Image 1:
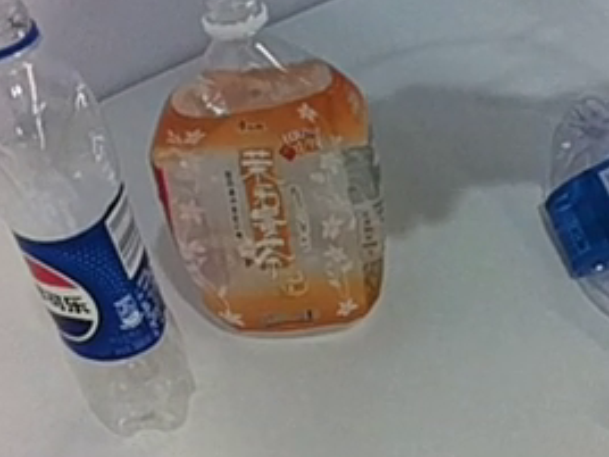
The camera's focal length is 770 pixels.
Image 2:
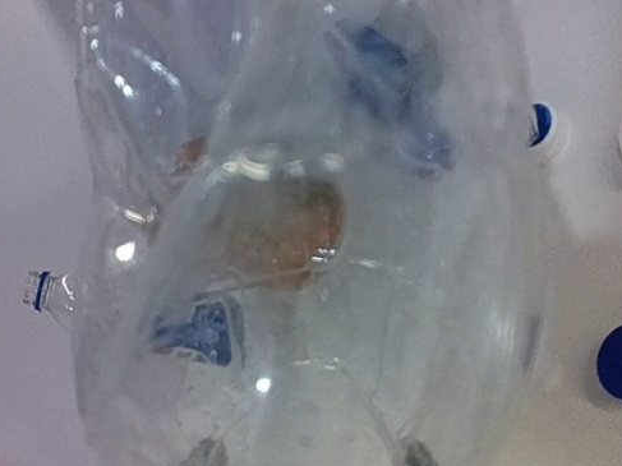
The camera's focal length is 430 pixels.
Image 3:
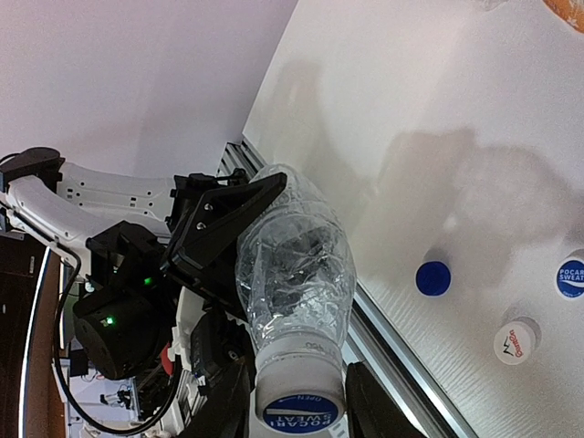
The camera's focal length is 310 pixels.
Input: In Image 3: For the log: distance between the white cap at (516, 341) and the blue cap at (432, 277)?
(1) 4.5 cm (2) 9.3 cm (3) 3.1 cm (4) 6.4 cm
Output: 2
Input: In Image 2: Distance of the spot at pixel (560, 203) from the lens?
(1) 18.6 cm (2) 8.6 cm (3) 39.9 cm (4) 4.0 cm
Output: 1
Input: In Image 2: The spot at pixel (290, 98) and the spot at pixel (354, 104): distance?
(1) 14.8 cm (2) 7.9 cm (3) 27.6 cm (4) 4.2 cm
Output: 4
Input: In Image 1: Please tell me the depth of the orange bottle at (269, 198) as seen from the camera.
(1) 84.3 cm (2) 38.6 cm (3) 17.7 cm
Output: 2
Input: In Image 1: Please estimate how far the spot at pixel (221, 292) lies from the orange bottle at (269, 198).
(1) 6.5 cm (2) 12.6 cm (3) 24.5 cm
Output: 1
